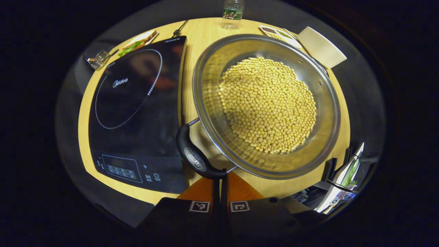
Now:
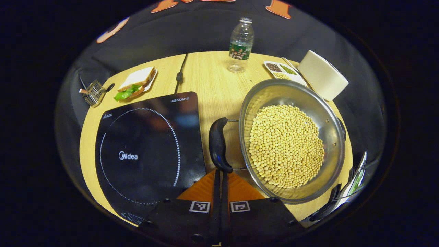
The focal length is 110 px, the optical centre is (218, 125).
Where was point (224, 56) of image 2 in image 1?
[222, 19]
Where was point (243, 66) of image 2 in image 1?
[236, 25]
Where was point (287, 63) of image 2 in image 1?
[286, 31]
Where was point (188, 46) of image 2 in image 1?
[187, 14]
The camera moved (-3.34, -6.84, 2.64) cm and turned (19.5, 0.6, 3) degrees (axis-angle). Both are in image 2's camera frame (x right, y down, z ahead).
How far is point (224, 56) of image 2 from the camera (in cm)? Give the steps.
In image 1: (222, 19)
Lens distortion: too large to triangulate
Depth by eye ≈ 32.1 cm
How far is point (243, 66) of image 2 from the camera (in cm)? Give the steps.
In image 1: (236, 25)
Lens distortion: too large to triangulate
Depth by eye ≈ 24.6 cm
